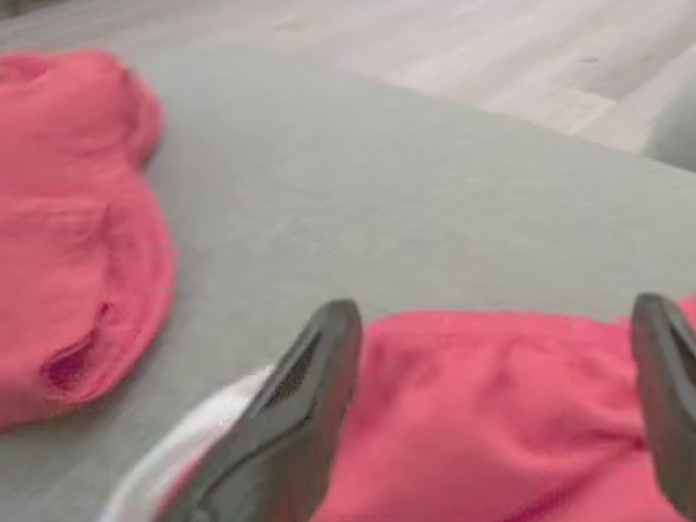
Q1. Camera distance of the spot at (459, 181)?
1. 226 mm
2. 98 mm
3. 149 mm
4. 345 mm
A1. 4. 345 mm

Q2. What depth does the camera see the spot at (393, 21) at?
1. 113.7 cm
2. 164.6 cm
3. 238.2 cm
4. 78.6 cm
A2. 2. 164.6 cm

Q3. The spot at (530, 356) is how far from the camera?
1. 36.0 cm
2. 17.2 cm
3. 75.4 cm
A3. 2. 17.2 cm

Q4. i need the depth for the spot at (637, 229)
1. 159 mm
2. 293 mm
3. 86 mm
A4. 2. 293 mm

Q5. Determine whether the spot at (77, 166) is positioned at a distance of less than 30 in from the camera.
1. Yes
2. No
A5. 1. Yes

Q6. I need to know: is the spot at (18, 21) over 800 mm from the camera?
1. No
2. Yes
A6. 2. Yes

